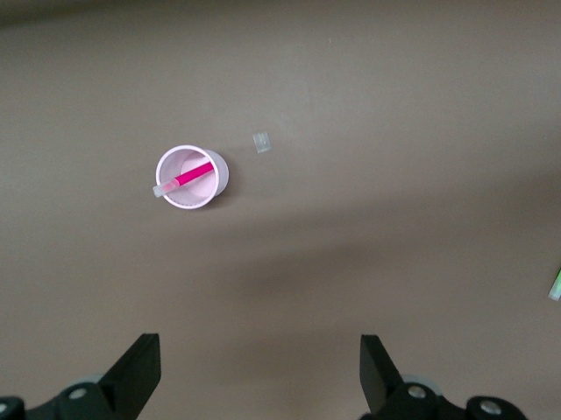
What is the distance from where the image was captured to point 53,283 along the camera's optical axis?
61.1 centimetres

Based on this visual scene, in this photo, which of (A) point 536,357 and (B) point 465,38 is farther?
(A) point 536,357

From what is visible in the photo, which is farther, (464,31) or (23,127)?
(23,127)

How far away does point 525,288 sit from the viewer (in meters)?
0.60

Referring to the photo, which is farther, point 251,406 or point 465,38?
point 251,406

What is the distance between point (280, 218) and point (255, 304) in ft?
0.54

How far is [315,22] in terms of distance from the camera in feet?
1.69

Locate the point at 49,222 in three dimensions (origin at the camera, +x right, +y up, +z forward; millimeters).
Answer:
(-407, -16, 587)

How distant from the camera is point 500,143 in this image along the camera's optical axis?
55.0 cm

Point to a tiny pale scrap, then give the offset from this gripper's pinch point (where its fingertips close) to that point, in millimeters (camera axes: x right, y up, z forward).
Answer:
[261,143], offset (-25, 178, 390)

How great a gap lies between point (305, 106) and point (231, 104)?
0.386 feet

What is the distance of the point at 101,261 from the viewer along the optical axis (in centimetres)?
60.1

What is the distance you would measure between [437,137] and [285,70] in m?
0.27

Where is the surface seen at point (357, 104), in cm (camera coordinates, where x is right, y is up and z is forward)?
(11.8, 17.4, 54.0)

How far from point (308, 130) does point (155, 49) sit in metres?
0.27

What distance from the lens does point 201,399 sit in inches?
25.89

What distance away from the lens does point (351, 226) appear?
581mm

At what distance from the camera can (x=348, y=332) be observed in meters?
0.62
